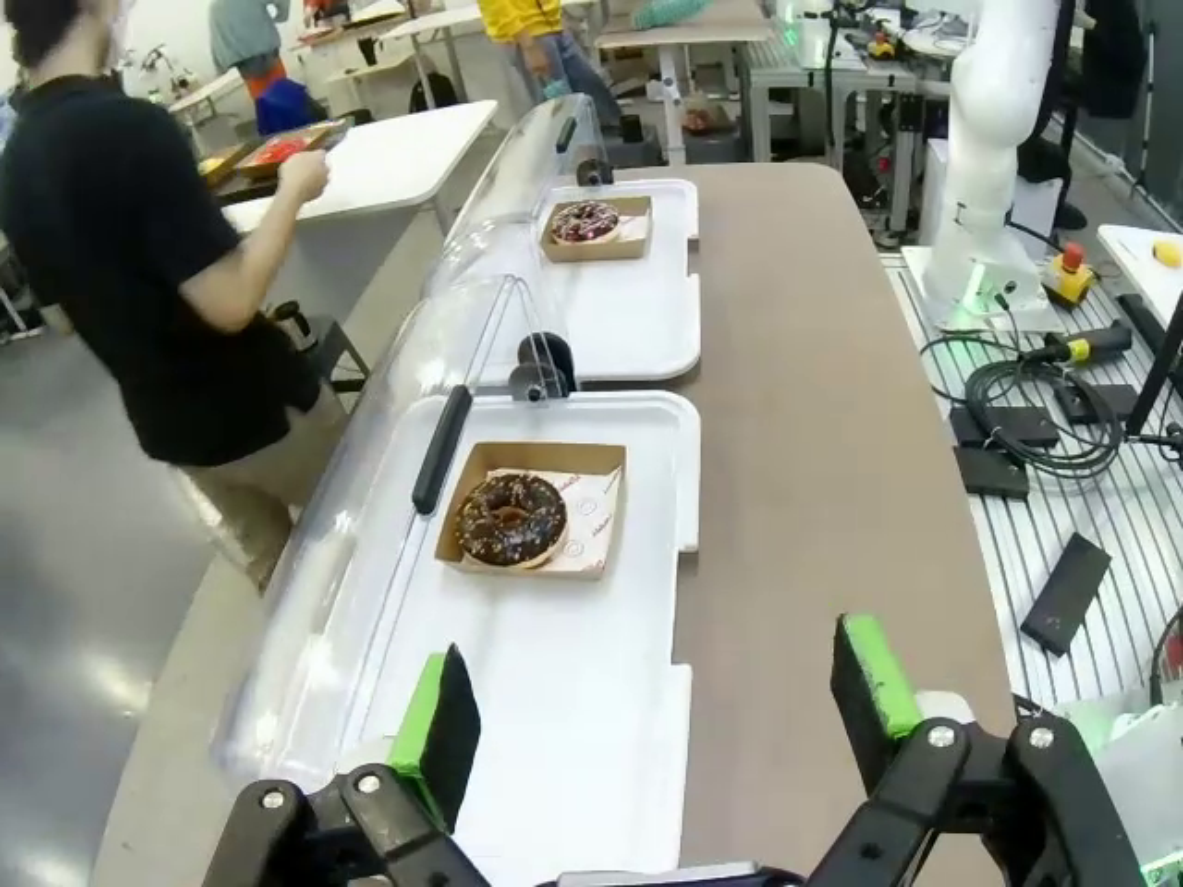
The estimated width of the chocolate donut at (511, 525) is 3.5 inches.
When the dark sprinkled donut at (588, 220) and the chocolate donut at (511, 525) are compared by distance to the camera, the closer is the chocolate donut.
